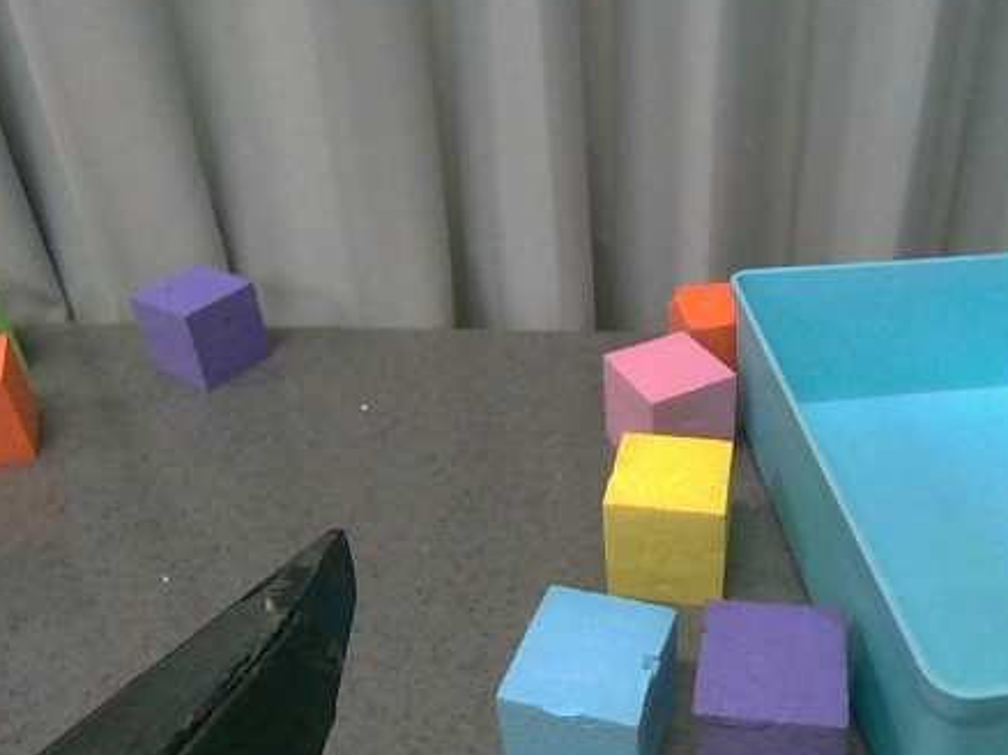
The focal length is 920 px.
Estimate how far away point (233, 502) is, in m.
0.54
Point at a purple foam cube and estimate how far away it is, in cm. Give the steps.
Location: (774, 707)
Edges: (693, 710), (849, 715)
Apparent size = sqrt((849 - 693)**2 + (715 - 710)**2) = 156 px
True size ~ 5.8 cm
Depth = focal length * true size / apparent size = 920 * 5.8 / 156 = 34.2 cm
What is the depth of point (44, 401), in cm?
63.0
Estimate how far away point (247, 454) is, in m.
0.58
